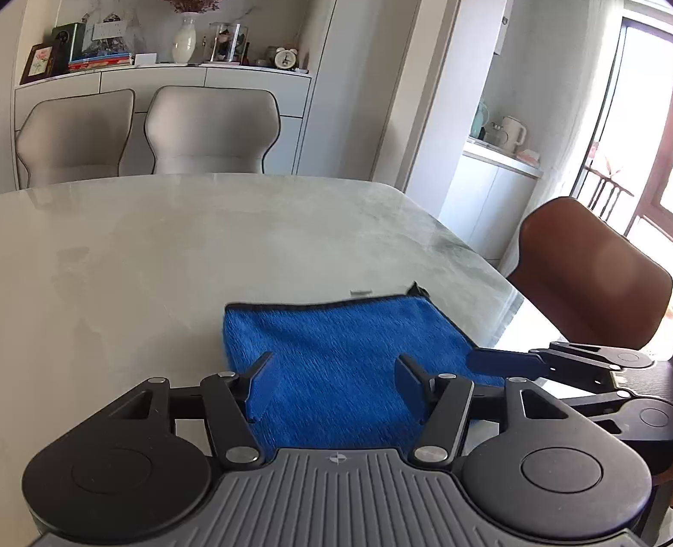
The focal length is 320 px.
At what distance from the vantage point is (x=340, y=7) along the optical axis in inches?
37.79

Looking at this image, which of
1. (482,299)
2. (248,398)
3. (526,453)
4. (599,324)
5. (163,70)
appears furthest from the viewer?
(163,70)

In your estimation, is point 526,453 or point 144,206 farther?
point 144,206

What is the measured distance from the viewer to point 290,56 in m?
1.105

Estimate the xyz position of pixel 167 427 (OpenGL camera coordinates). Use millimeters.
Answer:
(-41, -37, -63)

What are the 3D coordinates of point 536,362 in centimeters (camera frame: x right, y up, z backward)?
(12.8, -5.6, -17.1)

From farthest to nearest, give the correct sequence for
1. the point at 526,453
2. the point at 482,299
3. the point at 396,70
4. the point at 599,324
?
1. the point at 396,70
2. the point at 599,324
3. the point at 482,299
4. the point at 526,453

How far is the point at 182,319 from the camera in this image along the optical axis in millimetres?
236

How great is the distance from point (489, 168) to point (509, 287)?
148.0cm

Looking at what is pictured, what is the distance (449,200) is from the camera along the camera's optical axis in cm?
163.8

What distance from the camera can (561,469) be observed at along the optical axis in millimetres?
45

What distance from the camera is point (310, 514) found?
0.144 ft

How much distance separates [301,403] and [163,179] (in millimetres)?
449

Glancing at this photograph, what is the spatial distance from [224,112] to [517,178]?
5.662 feet

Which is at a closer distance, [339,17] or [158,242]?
[158,242]

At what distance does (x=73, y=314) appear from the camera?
0.663ft

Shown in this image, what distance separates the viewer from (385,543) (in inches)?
1.46

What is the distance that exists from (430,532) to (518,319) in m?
0.375

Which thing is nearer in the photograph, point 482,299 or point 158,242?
point 158,242

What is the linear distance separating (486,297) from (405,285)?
115mm

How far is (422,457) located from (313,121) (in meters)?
1.359

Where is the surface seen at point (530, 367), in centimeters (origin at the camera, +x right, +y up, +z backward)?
(12.6, -6.0, -17.4)

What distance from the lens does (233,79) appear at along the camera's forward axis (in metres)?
1.009
